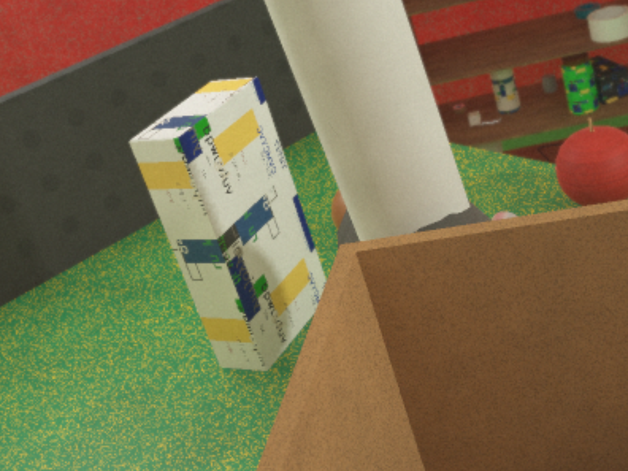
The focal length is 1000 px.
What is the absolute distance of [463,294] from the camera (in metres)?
0.40

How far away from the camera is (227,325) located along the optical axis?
660 mm

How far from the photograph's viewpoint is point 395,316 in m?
0.41

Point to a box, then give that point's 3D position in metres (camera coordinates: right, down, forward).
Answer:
[233, 221], at (-0.049, -0.009, 0.635)

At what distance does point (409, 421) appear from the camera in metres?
0.44

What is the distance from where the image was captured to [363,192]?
486mm

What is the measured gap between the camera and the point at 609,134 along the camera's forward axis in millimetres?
694

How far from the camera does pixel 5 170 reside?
85.2cm
